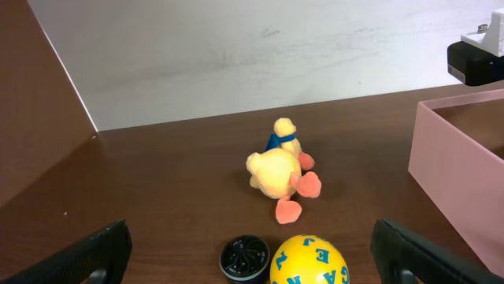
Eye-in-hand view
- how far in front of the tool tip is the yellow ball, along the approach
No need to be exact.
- 73 millimeters
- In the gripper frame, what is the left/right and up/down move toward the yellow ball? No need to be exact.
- right: 47 millimeters / down: 107 millimeters
